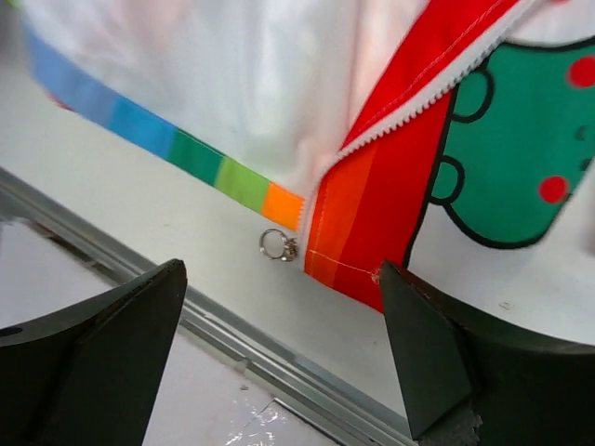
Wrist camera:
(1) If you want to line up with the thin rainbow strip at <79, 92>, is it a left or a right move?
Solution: left
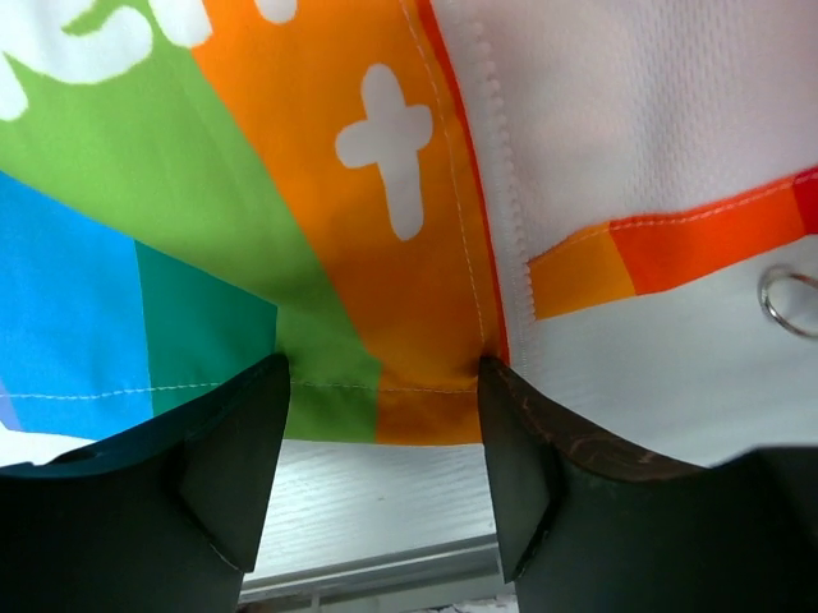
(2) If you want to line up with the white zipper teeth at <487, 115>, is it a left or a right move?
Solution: right
